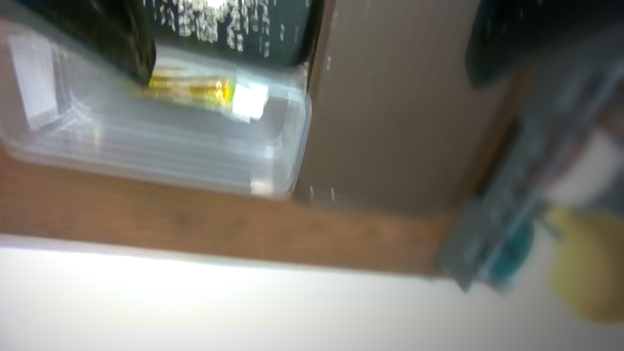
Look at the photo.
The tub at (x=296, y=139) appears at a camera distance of 37.3 cm.
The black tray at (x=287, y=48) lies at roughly 40.2 cm from the camera.
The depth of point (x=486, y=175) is 52.8 cm.
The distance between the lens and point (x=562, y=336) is 60.5 cm.
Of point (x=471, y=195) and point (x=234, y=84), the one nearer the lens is point (x=234, y=84).
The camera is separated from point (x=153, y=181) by 49.1 cm.
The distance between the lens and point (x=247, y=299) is 52.9 cm.
